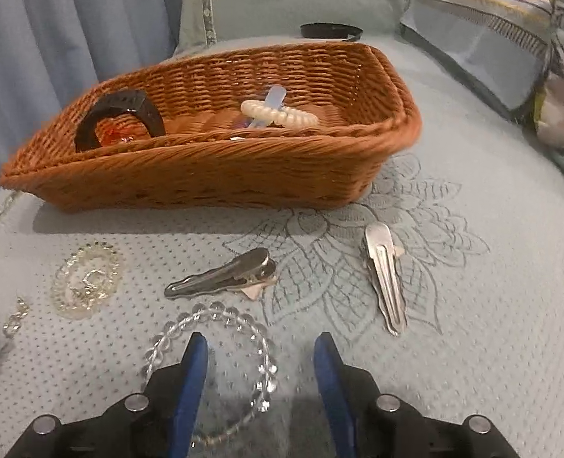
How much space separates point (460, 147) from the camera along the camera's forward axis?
246mm

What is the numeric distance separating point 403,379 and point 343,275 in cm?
5.9

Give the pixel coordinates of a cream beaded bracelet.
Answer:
[280, 112]

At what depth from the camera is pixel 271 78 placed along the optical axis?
0.895ft

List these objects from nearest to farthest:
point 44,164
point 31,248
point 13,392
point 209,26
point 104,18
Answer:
point 13,392 → point 44,164 → point 31,248 → point 104,18 → point 209,26

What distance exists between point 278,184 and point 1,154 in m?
0.572

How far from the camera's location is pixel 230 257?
0.543ft

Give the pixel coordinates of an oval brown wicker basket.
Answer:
(213, 174)

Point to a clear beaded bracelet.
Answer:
(223,344)

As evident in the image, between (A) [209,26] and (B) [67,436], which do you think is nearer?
(B) [67,436]

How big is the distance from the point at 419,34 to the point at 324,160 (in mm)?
851

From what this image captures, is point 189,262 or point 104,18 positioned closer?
point 189,262

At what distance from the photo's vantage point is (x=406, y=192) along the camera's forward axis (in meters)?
0.196

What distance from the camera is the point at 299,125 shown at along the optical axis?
203 millimetres

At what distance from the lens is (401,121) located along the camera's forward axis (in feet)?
0.424

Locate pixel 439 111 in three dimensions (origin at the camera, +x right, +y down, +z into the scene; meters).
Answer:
(0.176, -0.136, 0.309)

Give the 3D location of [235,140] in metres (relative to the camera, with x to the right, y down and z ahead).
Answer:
(-0.019, -0.038, 0.131)

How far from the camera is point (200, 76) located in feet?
0.919

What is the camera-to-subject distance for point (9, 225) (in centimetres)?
23.0

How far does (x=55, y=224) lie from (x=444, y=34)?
2.594 ft
